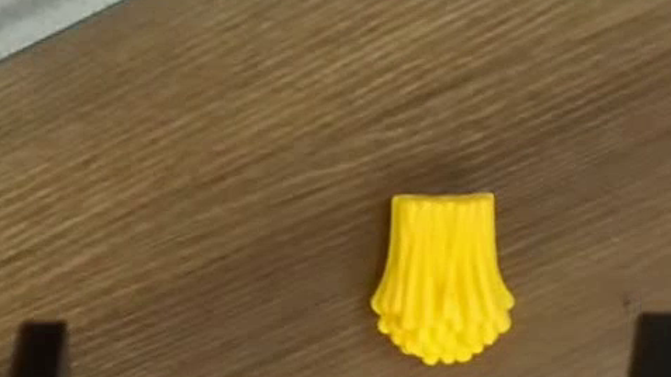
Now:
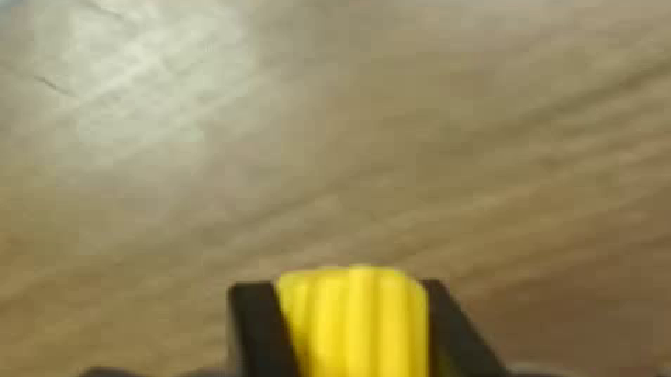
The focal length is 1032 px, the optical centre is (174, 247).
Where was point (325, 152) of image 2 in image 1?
[252, 141]
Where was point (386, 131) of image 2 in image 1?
[289, 128]
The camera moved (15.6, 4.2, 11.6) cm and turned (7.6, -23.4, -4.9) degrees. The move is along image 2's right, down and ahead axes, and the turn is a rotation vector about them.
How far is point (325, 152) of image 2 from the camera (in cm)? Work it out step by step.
Same point in image 1: (252, 141)
Lens distortion: small
Without the rotation = (252, 141) rotated by (-7.6, 23.4, 4.9) degrees = (719, 303)
Parallax in x = 719 - 325 = 394 px
Pixels from centre = 719 - 174 = 545 px
Depth = (focal length * move right - pixels from centre * move ahead) / parallax = (1032 * 15.6 - 545 * 11.6) / 394 = (16099.2 - 6322) / 394 = 9777.2 / 394 = 24.8 cm
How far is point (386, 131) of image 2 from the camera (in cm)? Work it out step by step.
Same point in image 1: (289, 128)
Lens distortion: small
Without the rotation = (289, 128) rotated by (-7.6, 23.4, 4.9) degrees = (767, 292)
Parallax in x = 767 - 386 = 381 px
Pixels from centre = 767 - 174 = 593 px
Depth = (focal length * move right - pixels from centre * move ahead) / parallax = (1032 * 15.6 - 593 * 11.6) / 381 = (16099.2 - 6878.8) / 381 = 9220.4 / 381 = 24.2 cm
